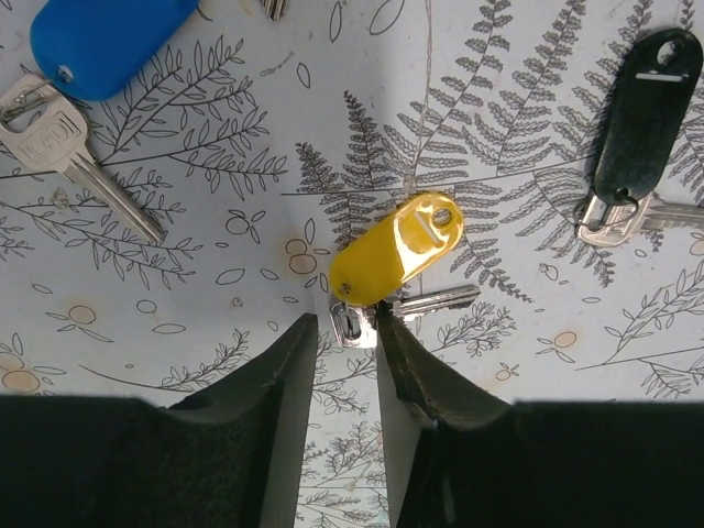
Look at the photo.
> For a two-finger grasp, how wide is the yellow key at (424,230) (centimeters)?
2.1cm
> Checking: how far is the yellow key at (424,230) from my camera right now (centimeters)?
13.4cm
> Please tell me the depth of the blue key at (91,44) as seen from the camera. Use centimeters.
10.2cm
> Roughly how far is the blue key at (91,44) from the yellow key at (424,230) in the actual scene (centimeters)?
10.1cm
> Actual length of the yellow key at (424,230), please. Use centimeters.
4.9cm
